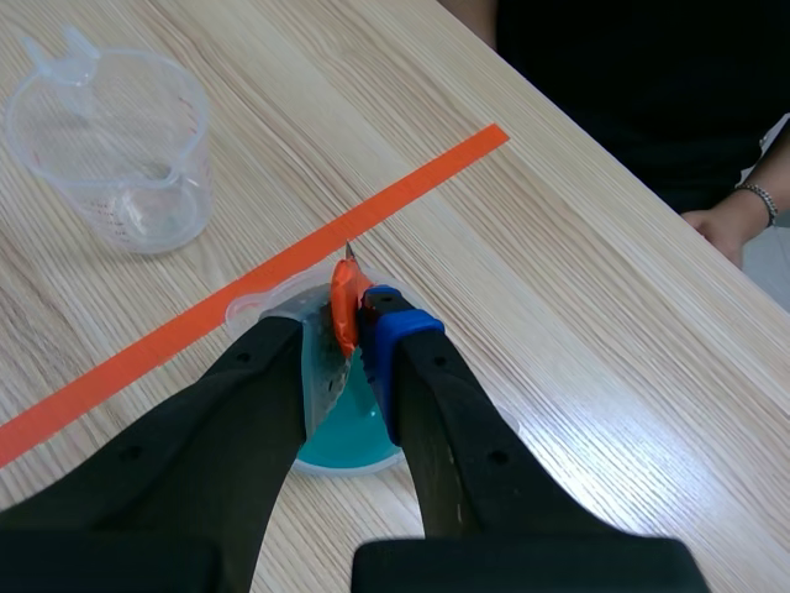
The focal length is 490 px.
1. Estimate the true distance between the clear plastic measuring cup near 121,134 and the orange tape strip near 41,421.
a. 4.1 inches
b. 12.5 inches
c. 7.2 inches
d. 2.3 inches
c
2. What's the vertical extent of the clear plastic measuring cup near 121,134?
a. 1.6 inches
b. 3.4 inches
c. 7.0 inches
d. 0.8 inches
b
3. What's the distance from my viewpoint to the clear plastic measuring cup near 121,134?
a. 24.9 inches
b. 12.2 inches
b
